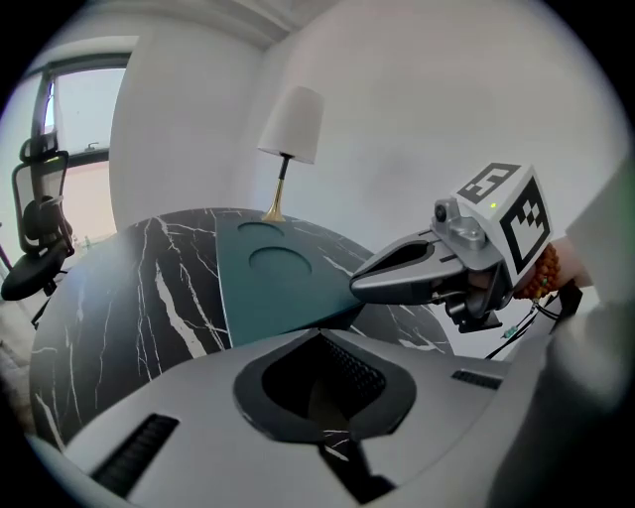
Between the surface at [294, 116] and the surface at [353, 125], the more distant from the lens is the surface at [353, 125].
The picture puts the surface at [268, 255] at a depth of 194 millimetres.
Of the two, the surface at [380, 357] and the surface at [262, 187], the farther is the surface at [262, 187].
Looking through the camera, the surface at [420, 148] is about 354 millimetres away.
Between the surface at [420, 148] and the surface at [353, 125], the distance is 267 millimetres.
